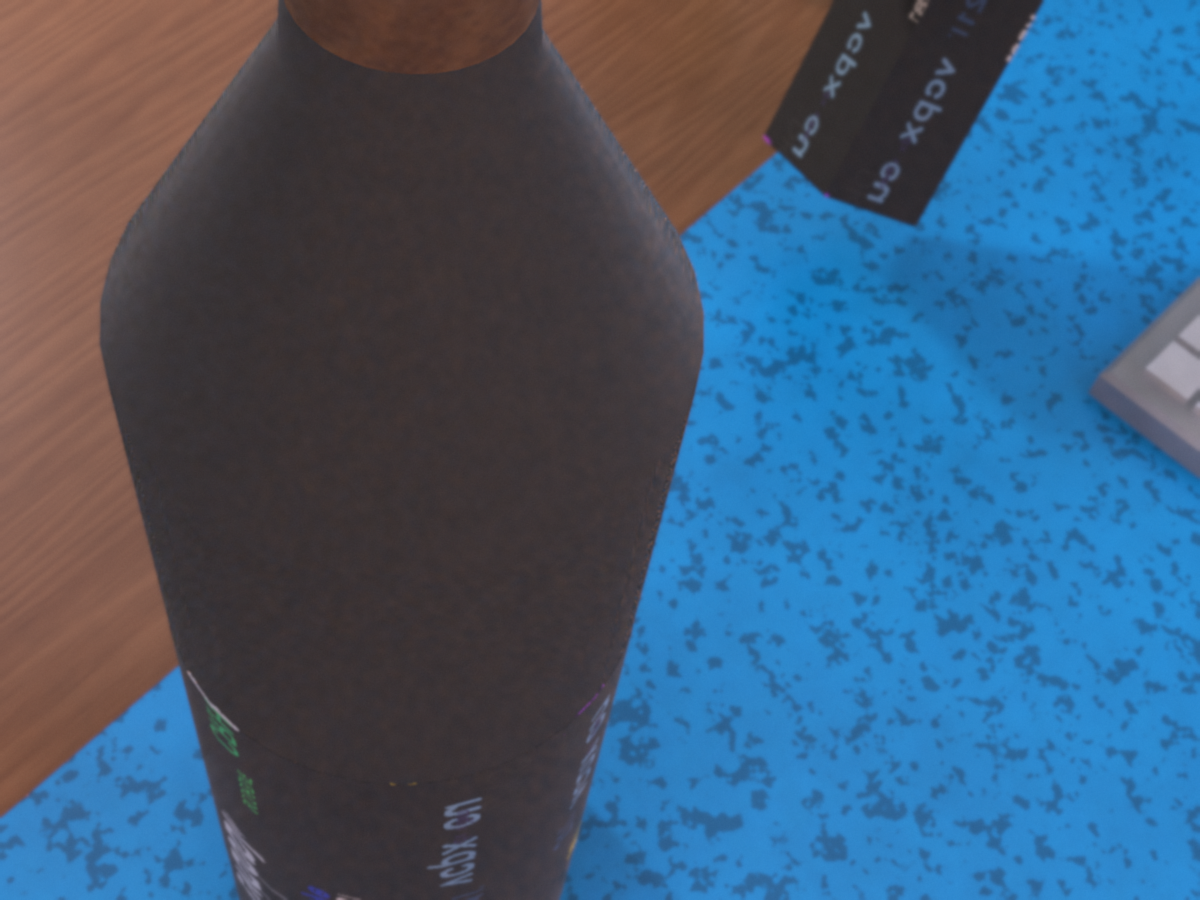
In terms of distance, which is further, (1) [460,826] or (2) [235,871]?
(2) [235,871]

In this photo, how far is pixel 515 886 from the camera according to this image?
0.363m

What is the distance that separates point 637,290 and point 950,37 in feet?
0.993

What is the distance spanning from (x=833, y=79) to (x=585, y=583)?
1.015ft

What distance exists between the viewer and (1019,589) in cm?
50.2

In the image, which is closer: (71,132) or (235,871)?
(235,871)

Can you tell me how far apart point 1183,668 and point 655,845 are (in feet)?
0.551

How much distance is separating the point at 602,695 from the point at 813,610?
0.194 m

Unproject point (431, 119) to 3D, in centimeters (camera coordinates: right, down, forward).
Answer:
(-1.9, -3.8, 19.2)

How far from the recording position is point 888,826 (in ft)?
1.503

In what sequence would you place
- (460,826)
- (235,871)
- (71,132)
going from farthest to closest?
(71,132)
(235,871)
(460,826)

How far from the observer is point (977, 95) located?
20.07 inches

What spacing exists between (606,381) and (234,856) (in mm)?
202

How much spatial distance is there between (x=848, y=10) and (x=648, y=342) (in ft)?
1.047

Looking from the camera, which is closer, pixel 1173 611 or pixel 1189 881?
pixel 1189 881

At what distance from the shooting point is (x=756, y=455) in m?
0.518

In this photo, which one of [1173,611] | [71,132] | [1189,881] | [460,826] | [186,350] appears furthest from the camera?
[71,132]

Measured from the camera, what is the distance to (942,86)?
19.82 inches

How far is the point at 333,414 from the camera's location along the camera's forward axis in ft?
0.696

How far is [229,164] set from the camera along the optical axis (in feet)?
0.681

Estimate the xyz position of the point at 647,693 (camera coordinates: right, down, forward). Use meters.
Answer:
(0.013, 0.068, 0.472)

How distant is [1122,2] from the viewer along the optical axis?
2.122ft

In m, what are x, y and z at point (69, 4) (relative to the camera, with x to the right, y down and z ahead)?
(-0.186, -0.156, 0.589)
